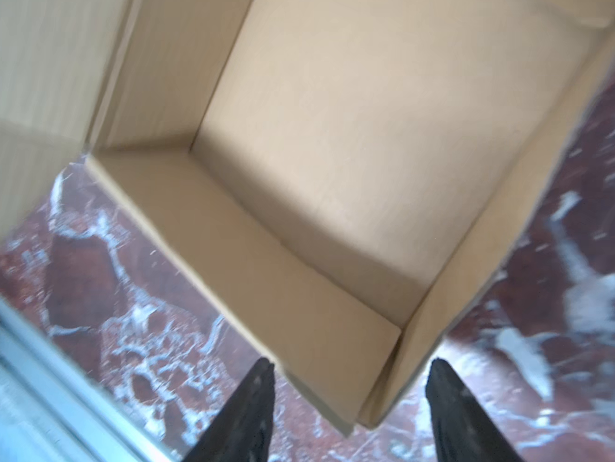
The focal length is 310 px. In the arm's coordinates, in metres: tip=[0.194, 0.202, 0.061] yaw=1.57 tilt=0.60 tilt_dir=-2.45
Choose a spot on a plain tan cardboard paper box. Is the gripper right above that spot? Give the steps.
Plain tan cardboard paper box: pixel (322, 83)
Spot straight below the gripper: (390, 309)
Gap right in the picture ≈ -0.031 m
Gap up in the picture ≈ 0.099 m
Picture right, in the arm's axes = (cos(yaw), sin(yaw)) = (cos(1.57), sin(1.57)) = (0.001, 1.000)
Picture up, in the arm's axes = (-sin(yaw), cos(yaw)) = (-1.000, 0.001)
Move = gap right * picture right + gap up * picture up = -0.031 * (0.001, 1.000) + 0.099 * (-1.000, 0.001) = (-0.099, -0.031) m
Goal = tip + move = (0.194, 0.202) + (-0.099, -0.031) = (0.095, 0.171) m
Length of the move = sqrt((-0.099)^2 + (-0.031)^2) = 0.104 m
Lined up (within 0.02 m)? 0.104 >= 0.02, so no
